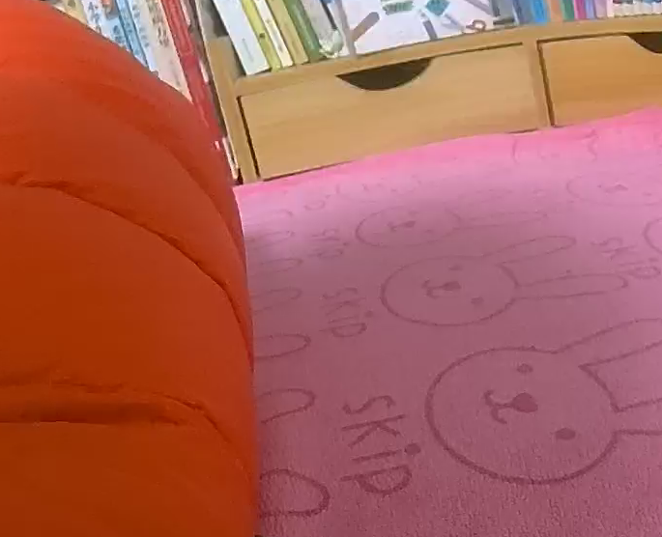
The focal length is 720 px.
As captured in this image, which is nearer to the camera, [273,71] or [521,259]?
[521,259]

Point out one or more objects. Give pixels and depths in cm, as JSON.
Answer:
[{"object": "pink blanket", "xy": [616, 394], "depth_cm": 21.3}, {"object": "wooden bookshelf", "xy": [500, 95], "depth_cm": 54.6}]

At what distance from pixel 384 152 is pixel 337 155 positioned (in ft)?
0.117

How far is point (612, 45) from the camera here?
531 millimetres

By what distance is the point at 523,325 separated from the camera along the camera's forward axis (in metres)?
0.269

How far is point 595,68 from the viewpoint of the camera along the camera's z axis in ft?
1.760

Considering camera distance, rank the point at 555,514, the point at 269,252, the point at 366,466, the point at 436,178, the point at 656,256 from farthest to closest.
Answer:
the point at 436,178
the point at 269,252
the point at 656,256
the point at 366,466
the point at 555,514

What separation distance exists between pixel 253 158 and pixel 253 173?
0.011 meters

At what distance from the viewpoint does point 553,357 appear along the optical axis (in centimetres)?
24.1

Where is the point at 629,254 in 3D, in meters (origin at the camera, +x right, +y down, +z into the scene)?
(0.137, -0.010, 0.313)

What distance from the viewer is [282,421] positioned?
235mm

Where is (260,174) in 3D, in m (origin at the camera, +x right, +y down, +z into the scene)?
(-0.053, -0.073, 0.561)

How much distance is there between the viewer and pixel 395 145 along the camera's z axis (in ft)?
1.819

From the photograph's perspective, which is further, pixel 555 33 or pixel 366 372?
pixel 555 33

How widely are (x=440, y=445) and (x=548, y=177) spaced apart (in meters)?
0.280

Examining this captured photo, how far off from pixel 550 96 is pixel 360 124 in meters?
0.152

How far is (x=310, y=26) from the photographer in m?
0.594

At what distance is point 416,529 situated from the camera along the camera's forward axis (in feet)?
0.569
